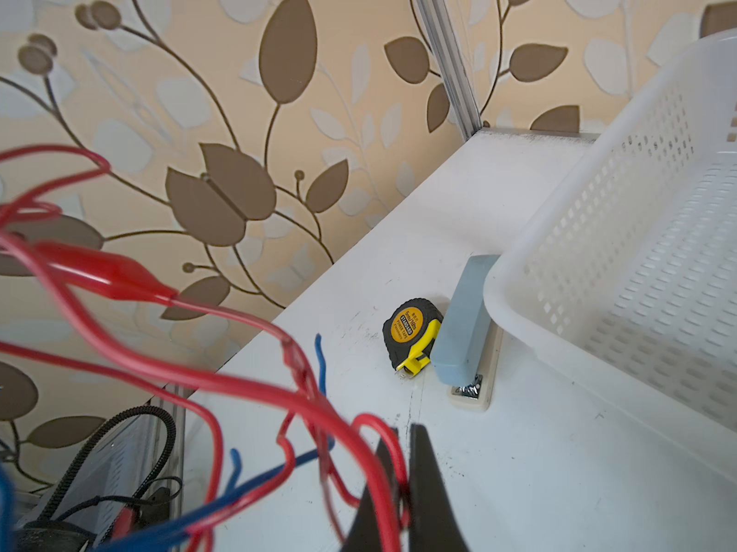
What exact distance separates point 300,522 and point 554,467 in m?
0.236

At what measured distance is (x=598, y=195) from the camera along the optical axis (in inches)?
9.61

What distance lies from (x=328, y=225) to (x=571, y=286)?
1.509 feet

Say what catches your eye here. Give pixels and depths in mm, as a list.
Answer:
- grey stapler [463,325]: 266 mm
- white basket [573,215]: 238 mm

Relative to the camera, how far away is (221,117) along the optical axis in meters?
0.487

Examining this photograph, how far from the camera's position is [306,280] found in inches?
25.52

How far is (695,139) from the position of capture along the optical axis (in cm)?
27.7

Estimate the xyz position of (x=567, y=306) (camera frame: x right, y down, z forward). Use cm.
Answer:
(17.2, 2.4, 25.0)

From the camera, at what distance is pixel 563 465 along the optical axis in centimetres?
21.6

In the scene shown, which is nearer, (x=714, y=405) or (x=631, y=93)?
(x=714, y=405)

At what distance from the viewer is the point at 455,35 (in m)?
0.543

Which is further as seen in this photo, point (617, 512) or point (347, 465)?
point (347, 465)

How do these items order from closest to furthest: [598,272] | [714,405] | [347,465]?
[714,405], [598,272], [347,465]

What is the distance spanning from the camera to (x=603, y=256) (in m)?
0.258

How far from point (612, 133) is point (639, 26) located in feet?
0.625

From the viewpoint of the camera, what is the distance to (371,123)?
58.0 cm

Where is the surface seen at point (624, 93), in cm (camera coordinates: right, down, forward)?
(33.8, -22.7, 36.7)

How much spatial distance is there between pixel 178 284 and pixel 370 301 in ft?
1.086
